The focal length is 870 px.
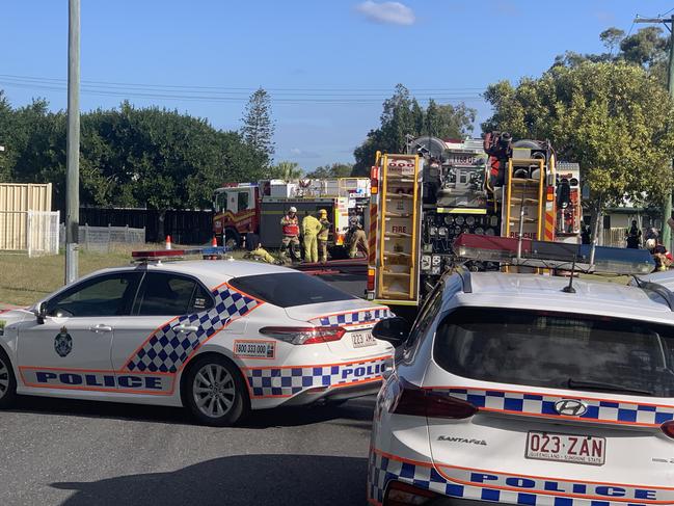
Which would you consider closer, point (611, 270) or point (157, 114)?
point (611, 270)

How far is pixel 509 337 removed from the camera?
413cm

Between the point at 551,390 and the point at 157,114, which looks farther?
the point at 157,114

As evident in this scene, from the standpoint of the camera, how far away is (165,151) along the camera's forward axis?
54.5 meters

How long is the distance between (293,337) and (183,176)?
160ft

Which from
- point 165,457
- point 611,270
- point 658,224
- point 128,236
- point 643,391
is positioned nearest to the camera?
point 643,391

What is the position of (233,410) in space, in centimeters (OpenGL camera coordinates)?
(-92, -140, -773)

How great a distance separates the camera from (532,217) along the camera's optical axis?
542 inches

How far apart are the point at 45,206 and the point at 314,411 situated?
1034 inches

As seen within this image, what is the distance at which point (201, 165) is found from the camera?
181 feet

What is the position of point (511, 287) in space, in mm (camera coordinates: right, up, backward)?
(930, -183, -4652)

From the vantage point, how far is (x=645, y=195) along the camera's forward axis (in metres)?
42.0

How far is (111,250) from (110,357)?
26042 mm

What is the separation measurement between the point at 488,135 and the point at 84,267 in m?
14.8

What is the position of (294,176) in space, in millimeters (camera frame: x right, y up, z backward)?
(-3191, 5759, -65375)

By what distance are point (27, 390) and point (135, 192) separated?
47.3 m

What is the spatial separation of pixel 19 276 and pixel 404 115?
173 ft

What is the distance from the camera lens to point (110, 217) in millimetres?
56500

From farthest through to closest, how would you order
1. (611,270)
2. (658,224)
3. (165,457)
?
(658,224), (165,457), (611,270)

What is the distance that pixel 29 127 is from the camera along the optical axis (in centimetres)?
5778

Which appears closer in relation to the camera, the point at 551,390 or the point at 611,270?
the point at 551,390

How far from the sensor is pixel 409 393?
13.6 feet

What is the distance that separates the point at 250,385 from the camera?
25.0 ft
